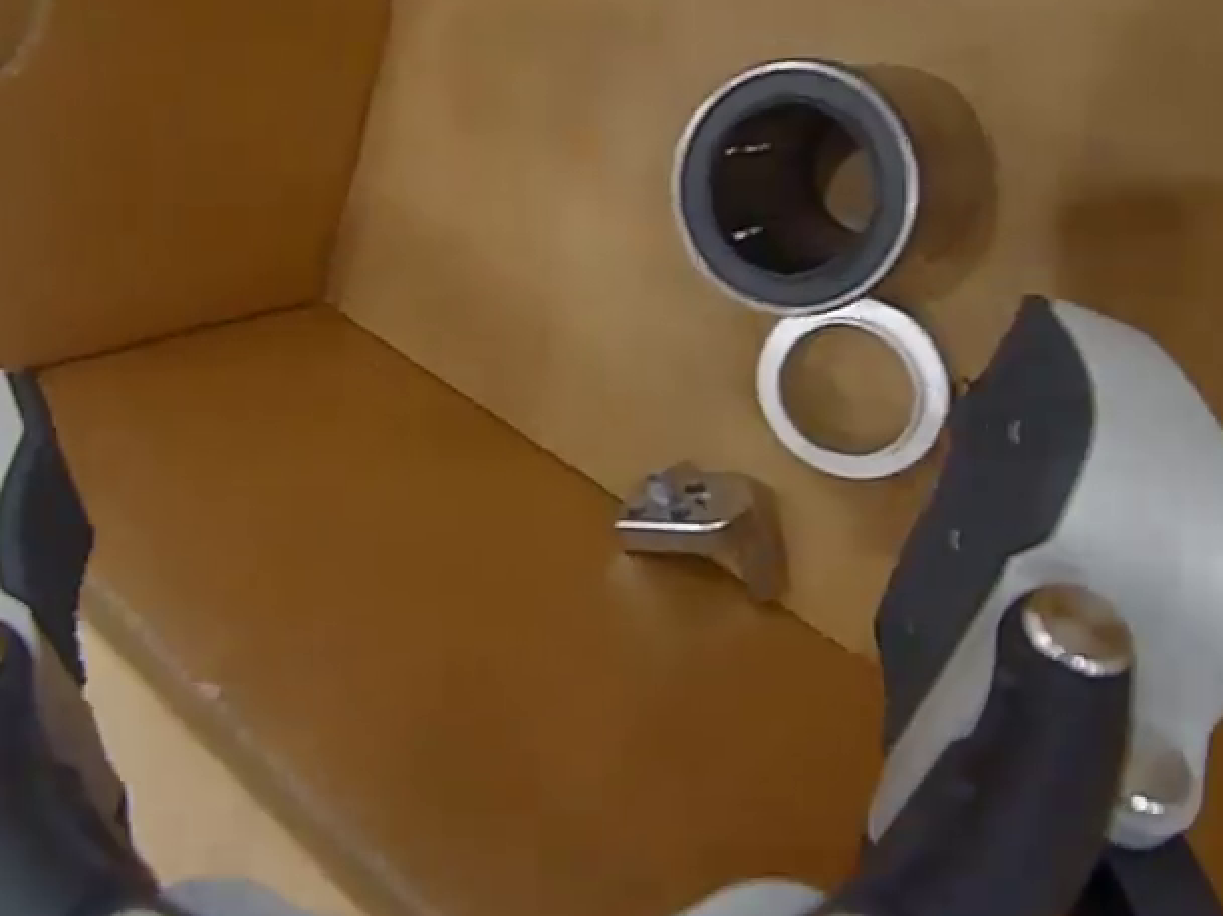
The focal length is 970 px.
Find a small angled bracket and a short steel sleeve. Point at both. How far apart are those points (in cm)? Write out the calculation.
Small angled bracket: at (703, 525), depth ≈ 27.5 cm
Short steel sleeve: at (794, 191), depth ≈ 23.3 cm
Offset in the image plane ≈ 9.0 cm
Depth offset = 27.5 - 23.3 = 4.2 cm
Distance = sqrt(offset in the image plane^2 + depth offset^2) = sqrt(9.0^2 + 4.2^2) = 9.9 cm
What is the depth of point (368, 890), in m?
0.184
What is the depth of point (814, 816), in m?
0.224
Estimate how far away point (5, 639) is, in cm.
7.9
